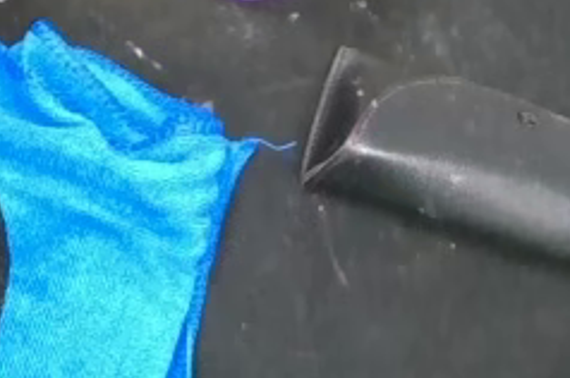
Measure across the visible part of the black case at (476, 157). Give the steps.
Real size ~ 6.3 cm
Endpoints: (455, 230), (496, 92)
Size in the image = sqrt((496 - 455)**2 + (230 - 92)**2) = 144 px
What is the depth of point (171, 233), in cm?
26.5
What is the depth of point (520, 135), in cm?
32.6
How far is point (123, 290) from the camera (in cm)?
25.6
